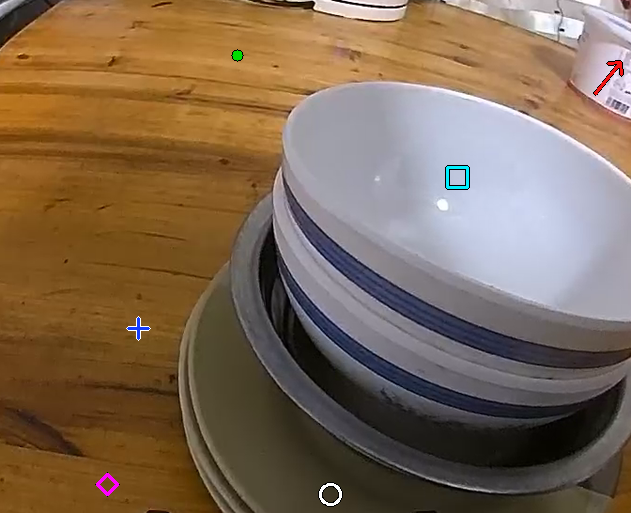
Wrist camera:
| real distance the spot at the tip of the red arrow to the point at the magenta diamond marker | 558 mm |
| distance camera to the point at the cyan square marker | 179 mm |
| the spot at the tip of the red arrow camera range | 490 mm |
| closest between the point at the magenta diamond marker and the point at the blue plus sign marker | the point at the magenta diamond marker |
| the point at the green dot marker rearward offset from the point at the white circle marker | 269 mm |
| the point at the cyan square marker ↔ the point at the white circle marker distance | 104 mm |
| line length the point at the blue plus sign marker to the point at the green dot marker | 270 mm |
